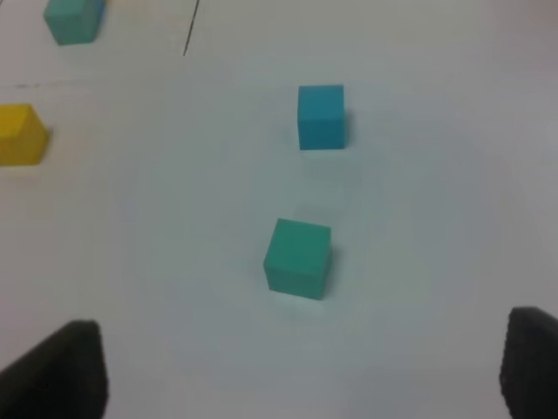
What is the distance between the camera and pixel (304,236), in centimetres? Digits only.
37.1

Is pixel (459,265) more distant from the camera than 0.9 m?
no

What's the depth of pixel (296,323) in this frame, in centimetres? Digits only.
38.0

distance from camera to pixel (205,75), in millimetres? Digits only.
550

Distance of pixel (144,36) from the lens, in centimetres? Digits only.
59.6

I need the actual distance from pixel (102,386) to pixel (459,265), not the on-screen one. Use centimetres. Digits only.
33.1

